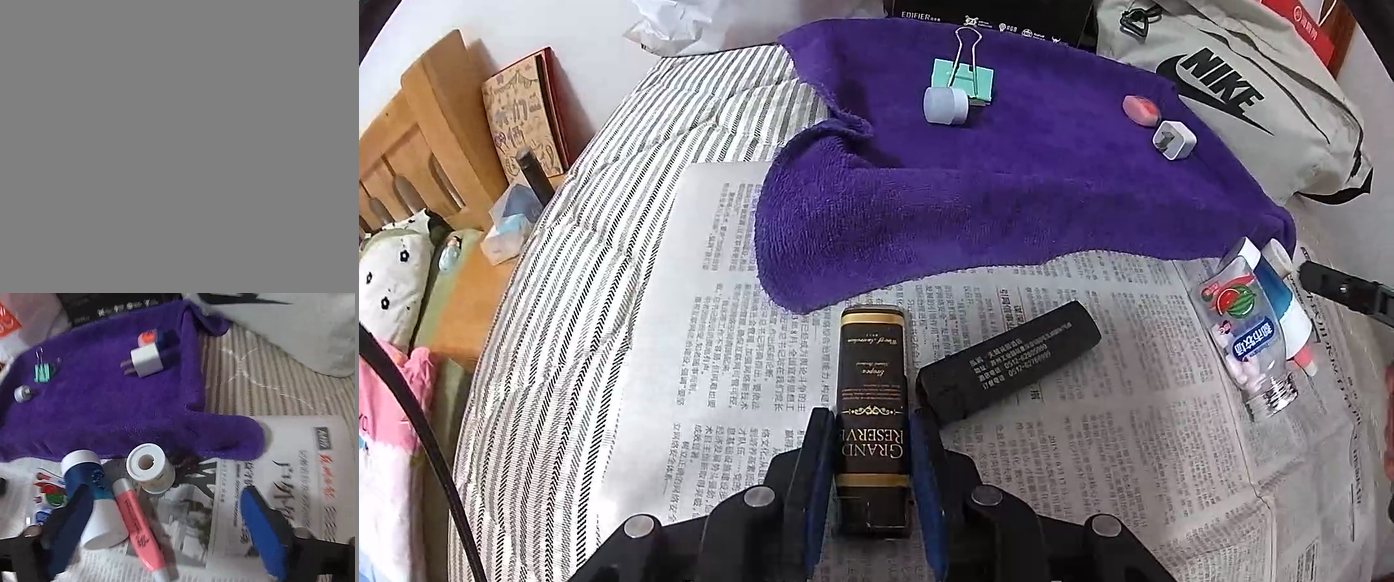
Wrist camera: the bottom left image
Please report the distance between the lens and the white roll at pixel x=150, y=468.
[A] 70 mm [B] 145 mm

B

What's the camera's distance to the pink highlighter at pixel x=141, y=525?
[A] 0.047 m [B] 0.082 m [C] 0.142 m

C

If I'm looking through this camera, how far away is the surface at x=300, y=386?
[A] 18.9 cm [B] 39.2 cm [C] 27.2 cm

A

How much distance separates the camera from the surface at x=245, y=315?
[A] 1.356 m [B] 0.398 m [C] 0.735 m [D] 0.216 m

D

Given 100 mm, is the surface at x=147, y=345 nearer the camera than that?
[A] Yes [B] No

B

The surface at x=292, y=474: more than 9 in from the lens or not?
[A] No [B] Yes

A

